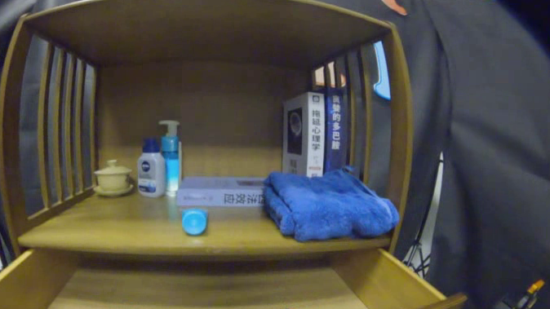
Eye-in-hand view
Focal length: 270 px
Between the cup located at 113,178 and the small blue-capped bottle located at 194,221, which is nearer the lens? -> small blue-capped bottle
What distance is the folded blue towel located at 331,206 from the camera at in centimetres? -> 32.7
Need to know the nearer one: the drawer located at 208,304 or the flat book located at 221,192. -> drawer
